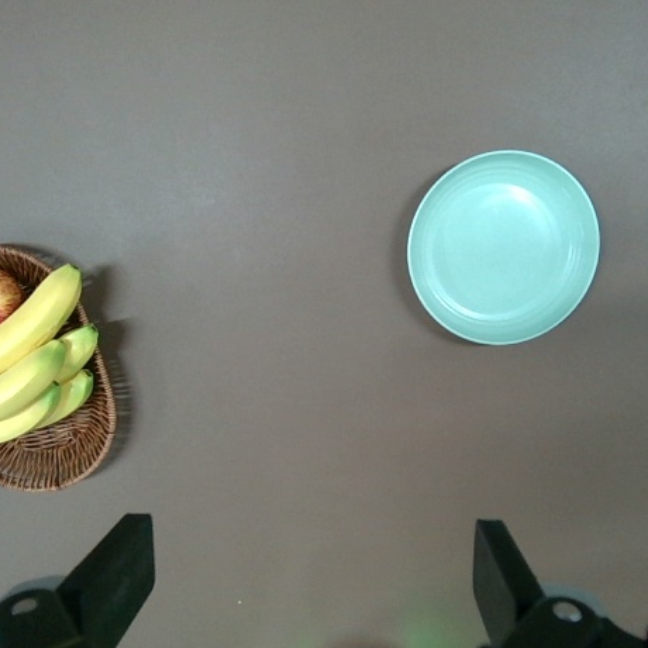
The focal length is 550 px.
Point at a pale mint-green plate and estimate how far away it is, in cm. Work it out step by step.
Location: (503, 240)
Edge pixels: (433, 316), (573, 177)
Size in pixels = √((573 − 433)² + (316 − 177)²) = 197 px
Actual size ≈ 19.8 cm
Distance from the camera = focal length × actual size / size in pixels = 550 × 19.8 / 197 = 55.3 cm
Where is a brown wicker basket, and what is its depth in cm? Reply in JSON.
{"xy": [50, 458], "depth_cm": 62.6}
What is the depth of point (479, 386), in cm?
62.0
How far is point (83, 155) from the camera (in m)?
0.567
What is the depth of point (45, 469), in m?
0.623
